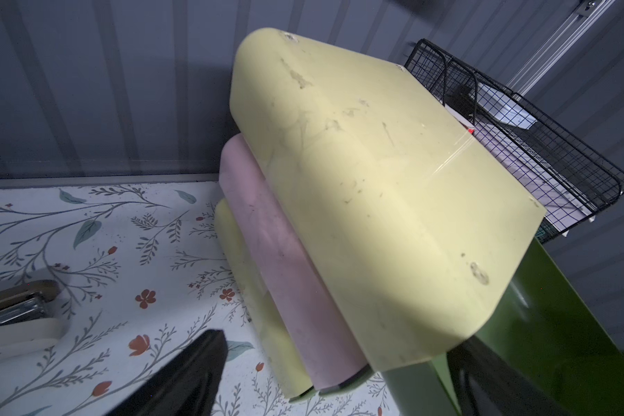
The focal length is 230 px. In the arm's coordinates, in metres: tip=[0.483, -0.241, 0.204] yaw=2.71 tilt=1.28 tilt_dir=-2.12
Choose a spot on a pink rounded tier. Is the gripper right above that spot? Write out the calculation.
Pink rounded tier: pixel (288, 259)
Spot straight below the gripper: (258, 405)
Offset right in the picture ≈ -0.016 m, ignoring height (the point only appears right of the landing spot because of the viewpoint)
Offset up in the picture ≈ 0.058 m
Picture right, in the arm's axes = (cos(yaw), sin(yaw)) = (cos(2.71), sin(2.71)) = (-0.908, 0.418)
Picture up, in the arm's axes = (-sin(yaw), cos(yaw)) = (-0.418, -0.908)
Move = offset right × picture right + offset up × picture up = -0.016 × (-0.908, 0.418) + 0.058 × (-0.418, -0.908) = (-0.010, -0.059) m
New position = tip + move = (0.483, -0.241) + (-0.010, -0.059) = (0.473, -0.300) m
Distance to move = √((-0.010)² + (-0.059)²) = 0.060 m
Lined up (within 0.02 m)? 0.060 ≥ 0.02, so no
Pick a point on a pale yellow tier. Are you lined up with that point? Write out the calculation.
Pale yellow tier: pixel (248, 288)
Spot straight below the gripper: (258, 405)
Offset right in the picture ≈ -0.036 m
Offset up in the picture ≈ 0.075 m
Picture right, in the arm's axes = (cos(yaw), sin(yaw)) = (cos(2.71), sin(2.71)) = (-0.908, 0.418)
Picture up, in the arm's axes = (-sin(yaw), cos(yaw)) = (-0.418, -0.908)
Move = offset right × picture right + offset up × picture up = -0.036 × (-0.908, 0.418) + 0.075 × (-0.418, -0.908) = (0.001, -0.083) m
New position = tip + move = (0.483, -0.241) + (0.001, -0.083) = (0.484, -0.324) m
Distance to move = √(0.001² + (-0.083)²) = 0.083 m
Lined up (within 0.02 m)? 0.083 ≥ 0.02, so no
